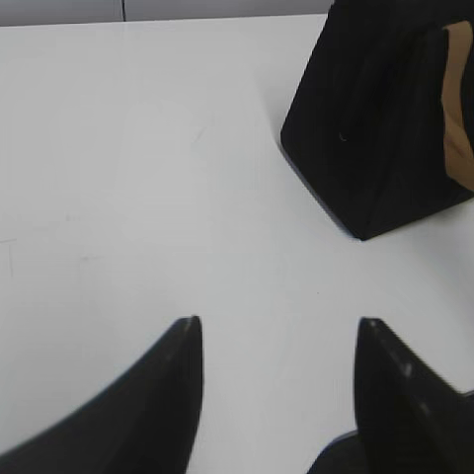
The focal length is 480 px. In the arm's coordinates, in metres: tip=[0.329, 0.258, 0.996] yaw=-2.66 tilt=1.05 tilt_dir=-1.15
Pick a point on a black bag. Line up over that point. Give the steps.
Black bag: at (431, 101)
Spot straight below the gripper: below the picture
Offset right in the picture ~ 0.111 m
Offset up in the picture ~ 0.221 m
Picture right, in the arm's axes = (cos(yaw), sin(yaw)) = (cos(-2.66), sin(-2.66)) = (-0.886, -0.463)
Picture up, in the arm's axes = (-sin(yaw), cos(yaw)) = (0.463, -0.886)
Move = offset right * picture right + offset up * picture up = 0.111 * (-0.886, -0.463) + 0.221 * (0.463, -0.886) = (0.004, -0.247) m
Target = tip + move = (0.329, 0.258) + (0.004, -0.247) = (0.333, 0.011) m
Distance to move = sqrt(0.004**2 + (-0.247)**2) = 0.247 m
Lined up to begin with (within 0.02 m)? 0.247 >= 0.02, so no
